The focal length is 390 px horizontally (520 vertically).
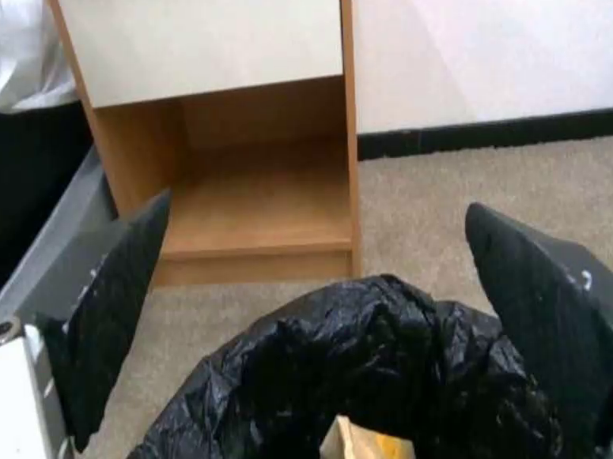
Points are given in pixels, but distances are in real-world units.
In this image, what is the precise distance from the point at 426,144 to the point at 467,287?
1.130ft

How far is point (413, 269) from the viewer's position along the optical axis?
2.207ft

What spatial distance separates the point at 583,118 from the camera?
847 millimetres

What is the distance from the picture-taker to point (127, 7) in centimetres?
47.2

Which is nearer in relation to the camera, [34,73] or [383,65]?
[34,73]

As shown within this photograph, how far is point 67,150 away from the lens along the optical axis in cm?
57.6

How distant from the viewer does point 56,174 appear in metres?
0.547

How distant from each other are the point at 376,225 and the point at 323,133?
0.214m

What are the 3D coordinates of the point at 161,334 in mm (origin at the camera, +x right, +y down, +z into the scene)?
(-242, 131, 632)

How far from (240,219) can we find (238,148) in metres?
0.213

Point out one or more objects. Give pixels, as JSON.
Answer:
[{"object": "black bag", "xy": [383, 374]}]

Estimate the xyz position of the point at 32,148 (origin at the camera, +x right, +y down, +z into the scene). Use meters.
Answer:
(-0.379, -0.083, 0.506)

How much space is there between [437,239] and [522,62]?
35.4cm

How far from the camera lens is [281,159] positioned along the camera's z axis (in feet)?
2.670

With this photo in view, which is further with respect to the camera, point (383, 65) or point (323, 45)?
point (383, 65)

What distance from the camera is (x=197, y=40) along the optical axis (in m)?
0.490

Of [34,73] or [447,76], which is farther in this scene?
[447,76]

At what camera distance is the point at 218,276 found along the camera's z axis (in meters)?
0.695
